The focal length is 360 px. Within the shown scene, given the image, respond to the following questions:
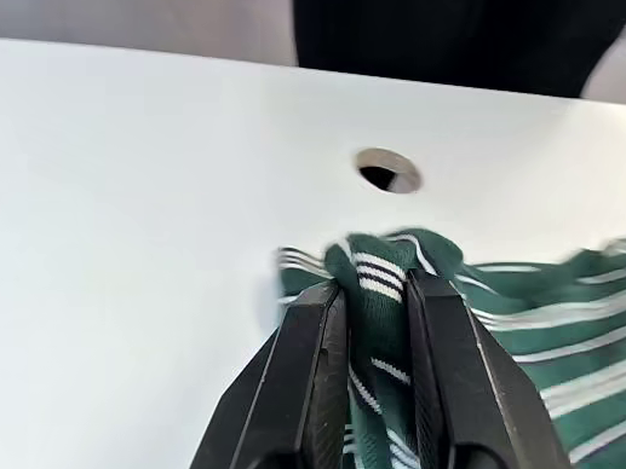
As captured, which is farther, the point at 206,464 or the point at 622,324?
the point at 622,324

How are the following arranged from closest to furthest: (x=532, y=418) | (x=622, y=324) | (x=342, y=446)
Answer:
(x=532, y=418), (x=342, y=446), (x=622, y=324)

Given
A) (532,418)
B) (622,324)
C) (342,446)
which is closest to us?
(532,418)

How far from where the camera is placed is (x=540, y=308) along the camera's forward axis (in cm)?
16.8

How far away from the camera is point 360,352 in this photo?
81mm

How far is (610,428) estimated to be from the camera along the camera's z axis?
0.456ft

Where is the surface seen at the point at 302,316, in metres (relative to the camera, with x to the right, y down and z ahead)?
(-0.002, 0.017, 0.074)

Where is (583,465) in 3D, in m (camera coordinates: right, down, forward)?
(0.105, 0.090, 0.126)

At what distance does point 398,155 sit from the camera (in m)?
0.297

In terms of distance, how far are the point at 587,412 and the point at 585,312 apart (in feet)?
0.194

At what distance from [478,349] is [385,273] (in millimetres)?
30

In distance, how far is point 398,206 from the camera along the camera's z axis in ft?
0.823

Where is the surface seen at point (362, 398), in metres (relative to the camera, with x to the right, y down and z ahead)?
(0.012, 0.039, 0.082)

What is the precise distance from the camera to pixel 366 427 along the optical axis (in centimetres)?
8.4

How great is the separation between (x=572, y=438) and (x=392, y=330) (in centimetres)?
11.9

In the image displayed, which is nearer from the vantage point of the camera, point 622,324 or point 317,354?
point 317,354

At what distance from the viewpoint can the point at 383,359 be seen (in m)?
0.078

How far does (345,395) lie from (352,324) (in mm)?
16

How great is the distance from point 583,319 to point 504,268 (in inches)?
1.97

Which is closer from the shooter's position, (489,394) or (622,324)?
(489,394)

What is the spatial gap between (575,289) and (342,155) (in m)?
0.181

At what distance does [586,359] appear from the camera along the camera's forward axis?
0.160m

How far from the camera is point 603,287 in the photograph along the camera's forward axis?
0.200 meters
